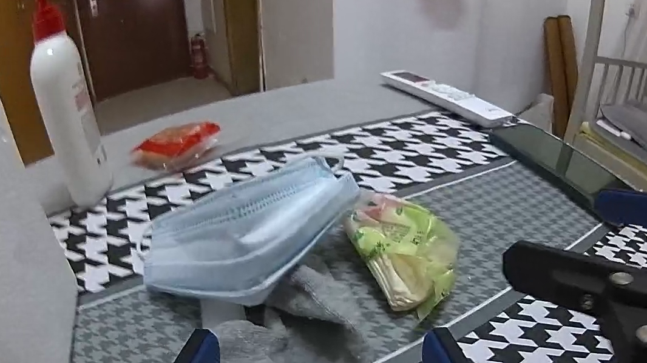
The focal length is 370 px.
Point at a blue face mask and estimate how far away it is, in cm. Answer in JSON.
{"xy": [227, 247], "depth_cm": 15.2}
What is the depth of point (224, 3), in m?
2.246
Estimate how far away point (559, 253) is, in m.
0.104
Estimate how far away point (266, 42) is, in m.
1.797
